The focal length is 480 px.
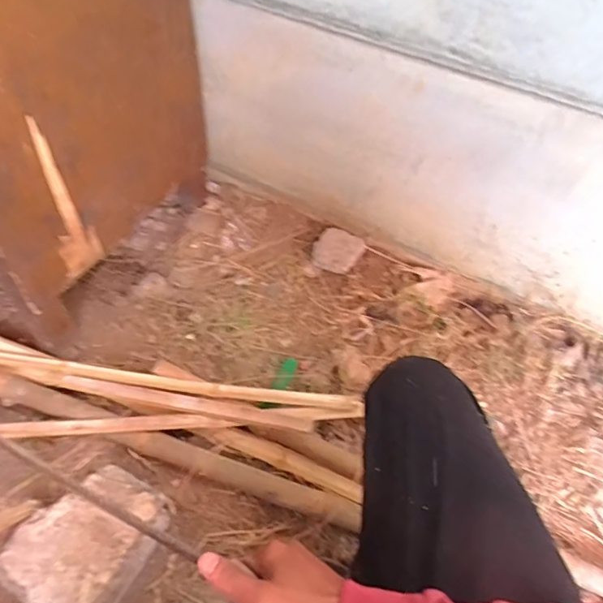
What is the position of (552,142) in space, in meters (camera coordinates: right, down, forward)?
(0.396, -0.251, 0.759)

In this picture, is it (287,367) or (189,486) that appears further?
(287,367)

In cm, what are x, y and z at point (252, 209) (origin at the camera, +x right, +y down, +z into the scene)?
(-11.6, -21.9, 115.4)

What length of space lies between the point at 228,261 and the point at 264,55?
42.7cm

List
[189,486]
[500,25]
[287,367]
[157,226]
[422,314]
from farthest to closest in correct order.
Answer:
1. [157,226]
2. [422,314]
3. [287,367]
4. [189,486]
5. [500,25]

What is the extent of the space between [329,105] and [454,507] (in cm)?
73.5

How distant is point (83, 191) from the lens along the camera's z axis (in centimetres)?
79.6

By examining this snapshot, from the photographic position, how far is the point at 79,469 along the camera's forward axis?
0.789 metres

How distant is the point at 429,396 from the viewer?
19.33 inches

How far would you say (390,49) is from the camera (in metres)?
0.778

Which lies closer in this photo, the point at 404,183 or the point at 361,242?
the point at 404,183

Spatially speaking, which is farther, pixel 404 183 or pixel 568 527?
pixel 404 183

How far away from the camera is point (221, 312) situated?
37.50 inches

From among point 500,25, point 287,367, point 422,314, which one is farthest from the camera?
point 422,314

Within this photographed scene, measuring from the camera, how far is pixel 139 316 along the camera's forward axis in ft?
3.165

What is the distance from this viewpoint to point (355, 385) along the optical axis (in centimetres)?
88.1

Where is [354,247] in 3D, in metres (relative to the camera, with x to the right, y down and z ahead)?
(0.115, -0.117, 1.058)

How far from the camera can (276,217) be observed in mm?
1134

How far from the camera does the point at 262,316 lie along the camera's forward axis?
3.191ft

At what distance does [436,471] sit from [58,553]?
53.5 centimetres

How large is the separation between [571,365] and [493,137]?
1.494 feet

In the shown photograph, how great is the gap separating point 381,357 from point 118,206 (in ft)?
1.852

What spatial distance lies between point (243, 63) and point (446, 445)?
822 millimetres
